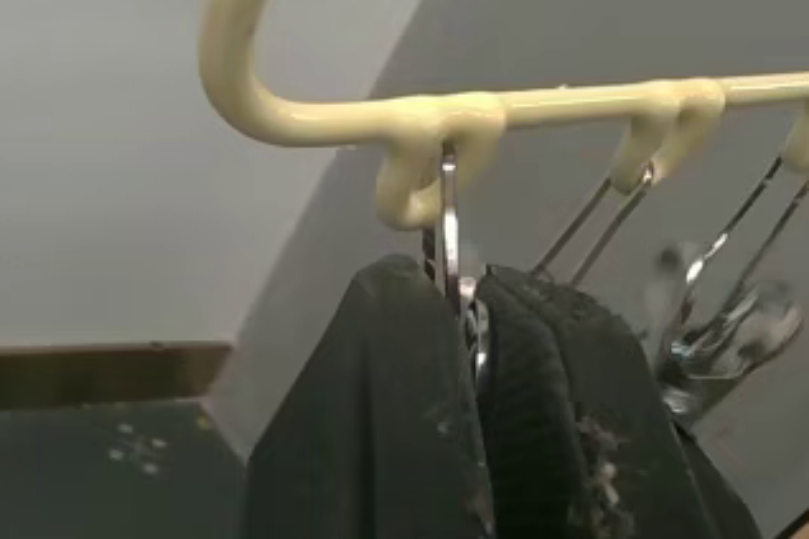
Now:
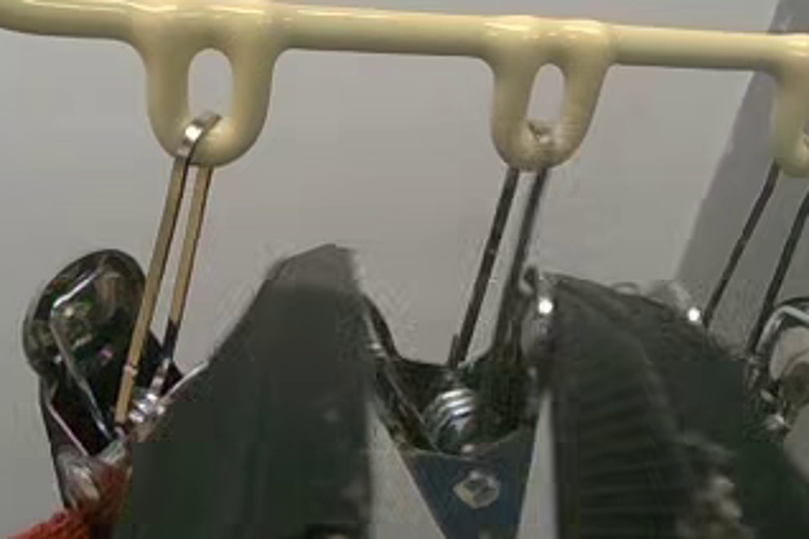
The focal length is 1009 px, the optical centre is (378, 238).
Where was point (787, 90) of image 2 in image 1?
moved
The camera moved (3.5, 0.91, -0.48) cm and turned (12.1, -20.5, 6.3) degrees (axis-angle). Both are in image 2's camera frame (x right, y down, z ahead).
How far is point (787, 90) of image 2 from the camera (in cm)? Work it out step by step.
In image 1: it moved, so can't triangulate
Depth by eye ≈ 19.7 cm
